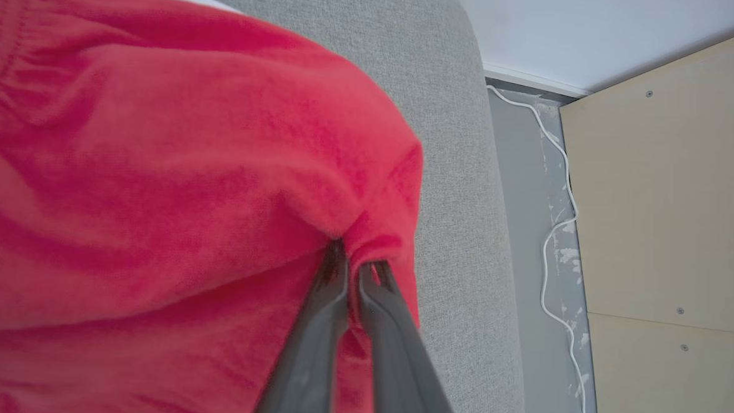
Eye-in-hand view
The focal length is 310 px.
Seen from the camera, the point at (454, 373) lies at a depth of 21 cm.
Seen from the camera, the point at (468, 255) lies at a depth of 23 cm.
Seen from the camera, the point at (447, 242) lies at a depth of 22 cm.
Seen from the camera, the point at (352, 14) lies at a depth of 22 cm.
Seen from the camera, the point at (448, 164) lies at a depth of 24 cm.
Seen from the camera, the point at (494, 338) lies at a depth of 24 cm.
